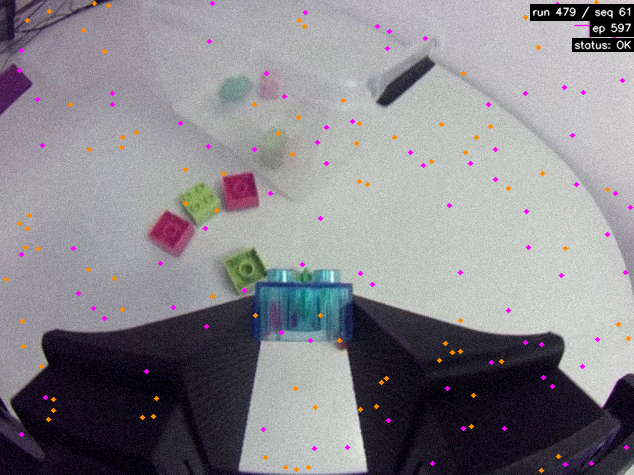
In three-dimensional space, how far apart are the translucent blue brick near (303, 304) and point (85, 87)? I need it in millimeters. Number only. 524
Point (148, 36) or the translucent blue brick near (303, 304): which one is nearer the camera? translucent blue brick near (303, 304)
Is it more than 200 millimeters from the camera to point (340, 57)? yes
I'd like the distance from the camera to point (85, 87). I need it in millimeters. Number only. 339
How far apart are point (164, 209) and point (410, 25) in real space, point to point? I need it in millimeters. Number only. 313
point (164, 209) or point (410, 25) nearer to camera point (410, 25)
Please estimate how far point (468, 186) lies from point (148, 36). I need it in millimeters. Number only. 427
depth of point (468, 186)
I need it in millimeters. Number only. 369
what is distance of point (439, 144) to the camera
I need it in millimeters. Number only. 393
